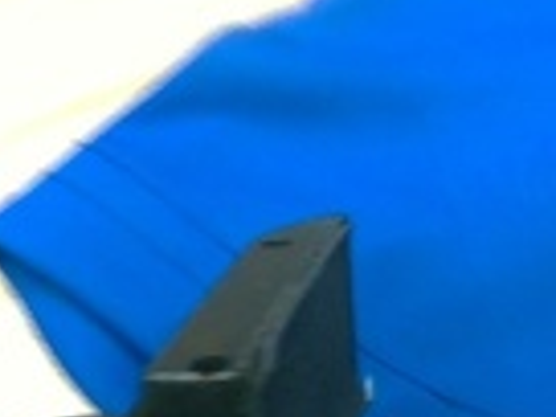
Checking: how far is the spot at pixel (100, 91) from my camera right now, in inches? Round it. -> It's about 6 in away.
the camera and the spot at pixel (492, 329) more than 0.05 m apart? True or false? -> true
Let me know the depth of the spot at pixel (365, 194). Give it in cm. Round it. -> About 12 cm from the camera.
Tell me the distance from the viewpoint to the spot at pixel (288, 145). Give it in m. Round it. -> Somewhere near 0.13 m.
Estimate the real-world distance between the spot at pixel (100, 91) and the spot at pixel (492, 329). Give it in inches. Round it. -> 3 in
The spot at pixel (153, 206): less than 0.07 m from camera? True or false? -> false
